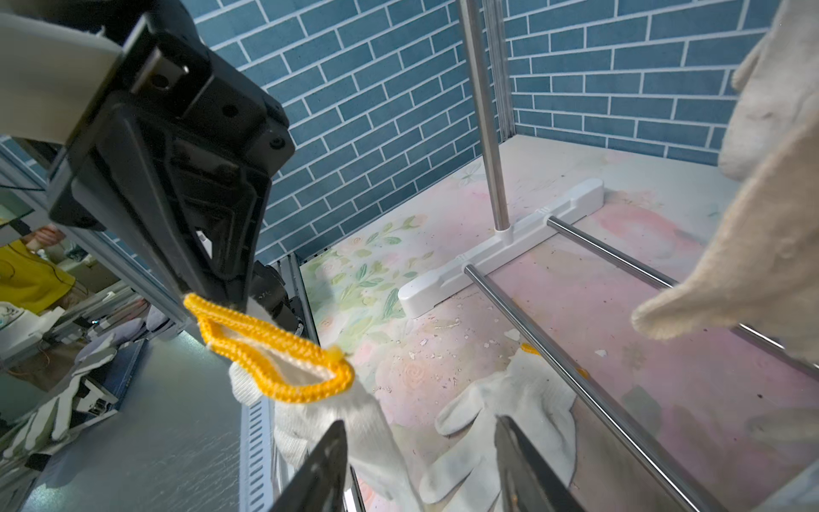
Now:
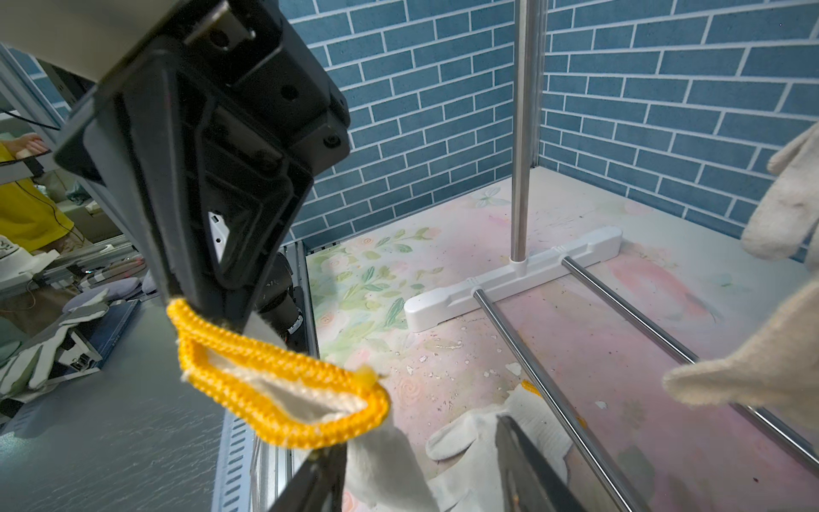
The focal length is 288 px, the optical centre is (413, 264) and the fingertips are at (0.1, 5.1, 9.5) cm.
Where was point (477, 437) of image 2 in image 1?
[483, 406]
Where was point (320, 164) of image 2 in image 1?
[272, 165]
